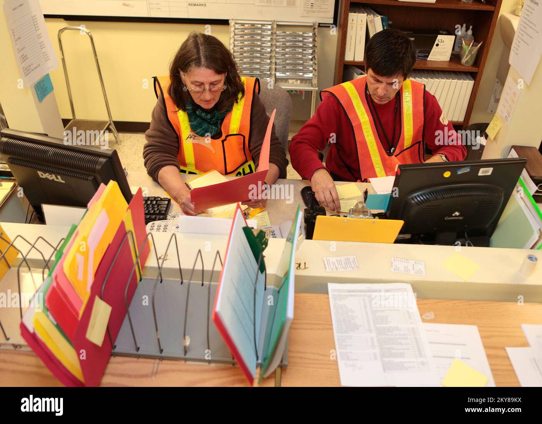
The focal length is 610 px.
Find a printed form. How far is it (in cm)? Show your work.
Location: (380, 335)
Edges: (343, 283), (415, 385)
Apparent size = √((415 - 343)² + (385 - 283)²) = 125 px
Real size ≈ 21.5 cm
Depth = focal length × real size / apparent size = 610 × 21.5 / 125 = 104.9 cm
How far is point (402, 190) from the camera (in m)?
1.237
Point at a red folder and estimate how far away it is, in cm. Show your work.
Location: (110, 297)
Edges: (63, 383), (141, 191)
Apparent size = √((141 - 63)² + (383 - 191)²) = 207 px
Real size ≈ 33.2 cm
Depth = focal length × real size / apparent size = 610 × 33.2 / 207 = 97.8 cm
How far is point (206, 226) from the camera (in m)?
1.160
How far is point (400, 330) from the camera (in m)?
1.052
